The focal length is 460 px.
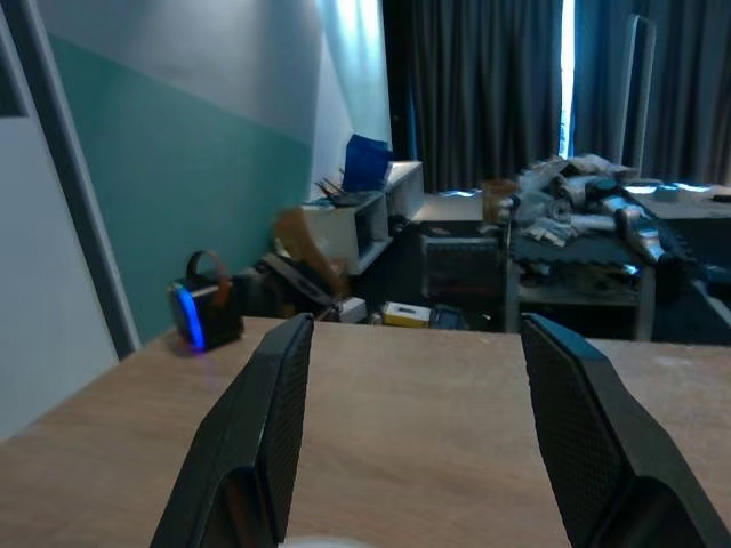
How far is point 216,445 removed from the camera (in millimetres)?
70

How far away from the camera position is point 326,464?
0.357m

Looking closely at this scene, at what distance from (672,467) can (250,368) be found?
6.9 cm

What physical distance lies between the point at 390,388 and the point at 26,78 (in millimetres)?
1167

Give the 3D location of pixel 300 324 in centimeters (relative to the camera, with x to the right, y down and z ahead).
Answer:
(-1.5, 1.3, 10.4)

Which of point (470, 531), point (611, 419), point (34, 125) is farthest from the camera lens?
point (34, 125)

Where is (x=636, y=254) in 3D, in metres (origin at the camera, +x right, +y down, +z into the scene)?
(0.774, -0.039, 1.325)

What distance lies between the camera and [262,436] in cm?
7.0

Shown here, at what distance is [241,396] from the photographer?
7.8cm

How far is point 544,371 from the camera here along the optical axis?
97 millimetres

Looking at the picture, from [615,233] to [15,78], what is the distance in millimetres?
1659

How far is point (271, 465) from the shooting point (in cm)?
7.2

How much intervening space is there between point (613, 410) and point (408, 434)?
325 millimetres

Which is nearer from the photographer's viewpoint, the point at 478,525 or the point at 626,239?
the point at 478,525

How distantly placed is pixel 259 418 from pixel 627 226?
60.40 inches

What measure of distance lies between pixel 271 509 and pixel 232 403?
18 mm

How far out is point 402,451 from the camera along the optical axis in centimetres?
36.0

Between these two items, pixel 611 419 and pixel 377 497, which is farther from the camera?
pixel 377 497

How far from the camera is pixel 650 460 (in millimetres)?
67

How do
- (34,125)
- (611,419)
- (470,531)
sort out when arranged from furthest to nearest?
1. (34,125)
2. (470,531)
3. (611,419)

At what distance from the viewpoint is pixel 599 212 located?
156.6 cm

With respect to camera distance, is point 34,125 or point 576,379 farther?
point 34,125

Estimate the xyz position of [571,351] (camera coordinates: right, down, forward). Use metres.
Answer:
(0.038, 0.016, 0.087)
